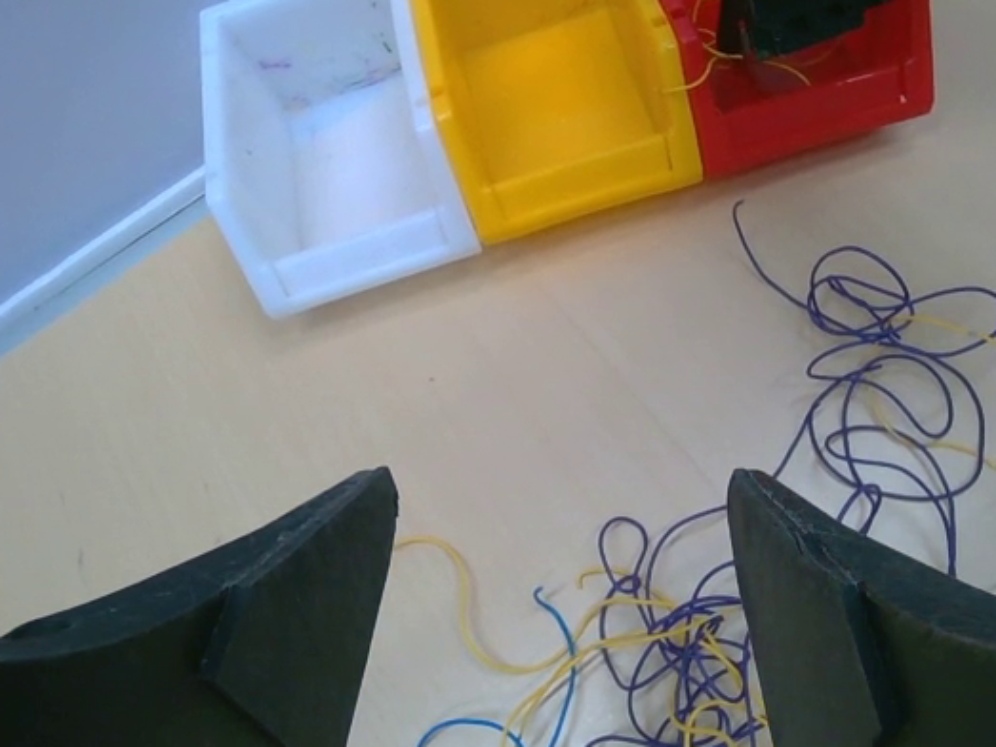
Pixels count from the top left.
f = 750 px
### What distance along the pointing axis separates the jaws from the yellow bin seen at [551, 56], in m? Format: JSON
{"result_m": 0.380}

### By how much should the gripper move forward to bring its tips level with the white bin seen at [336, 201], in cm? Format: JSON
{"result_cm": 30.0}

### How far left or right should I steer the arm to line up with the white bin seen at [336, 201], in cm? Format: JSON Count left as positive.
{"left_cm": 14.7}

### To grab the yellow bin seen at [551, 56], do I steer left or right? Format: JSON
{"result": "left"}

